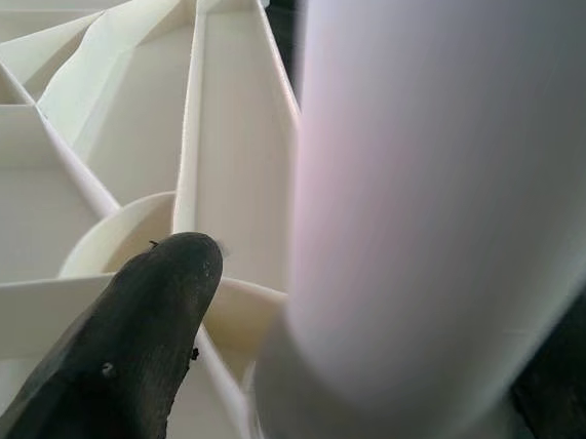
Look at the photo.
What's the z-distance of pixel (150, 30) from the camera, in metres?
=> It's roughly 0.308 metres from the lens.
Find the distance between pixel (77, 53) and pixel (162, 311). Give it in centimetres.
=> Roughly 22.0 centimetres in a straight line.
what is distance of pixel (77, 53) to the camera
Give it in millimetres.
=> Pixel (77, 53) sits about 231 millimetres away.
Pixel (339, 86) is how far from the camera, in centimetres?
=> It's roughly 6.0 centimetres from the lens.
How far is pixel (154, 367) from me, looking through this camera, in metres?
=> 0.062 metres or so.
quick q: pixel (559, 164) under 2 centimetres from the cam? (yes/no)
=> no
